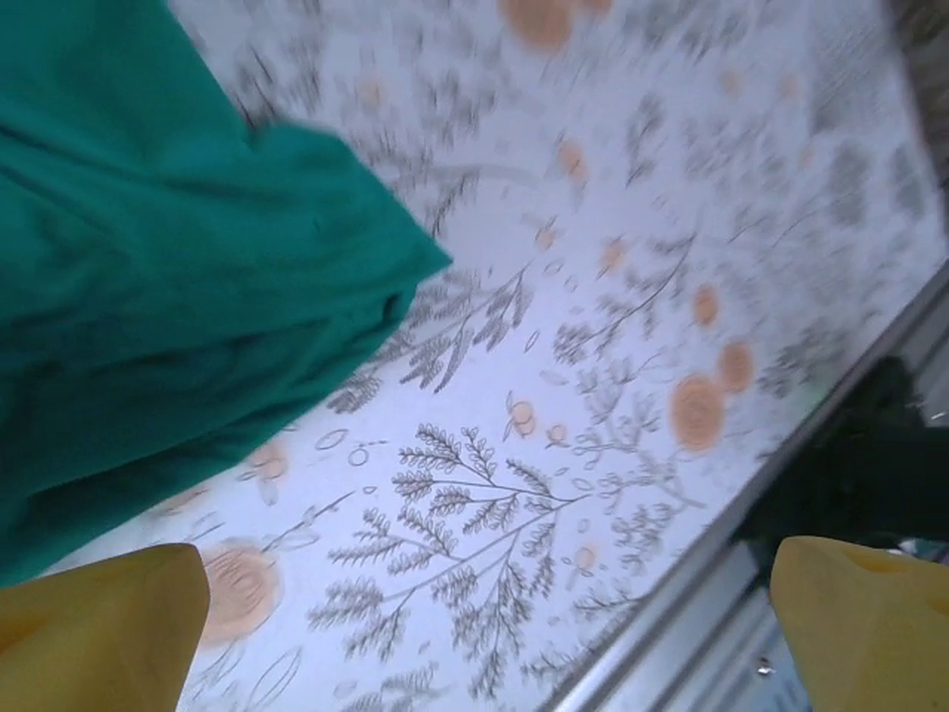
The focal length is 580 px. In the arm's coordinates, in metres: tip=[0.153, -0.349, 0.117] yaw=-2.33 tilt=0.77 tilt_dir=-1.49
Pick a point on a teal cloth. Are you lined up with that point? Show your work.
Teal cloth: pixel (205, 267)
Where the gripper would land, going straight down: (305, 494)
Gap right in the image ≈ -0.032 m
Gap up in the image ≈ 0.069 m
Image right, in the arm's axes = (cos(yaw), sin(yaw)) = (cos(-2.33), sin(-2.33)) = (-0.688, -0.725)
Image up, in the arm's axes = (-sin(yaw), cos(yaw)) = (0.725, -0.688)
Move = gap right × image right + gap up × image up = -0.032 × (-0.688, -0.725) + 0.069 × (0.725, -0.688) = (0.072, -0.024) m
Target = tip + move = (0.153, -0.349) + (0.072, -0.024) = (0.225, -0.373) m
Length of the move = √(0.072² + (-0.024)²) = 0.076 m
Lined up (within 0.02 m)? 0.076 ≥ 0.02, so no
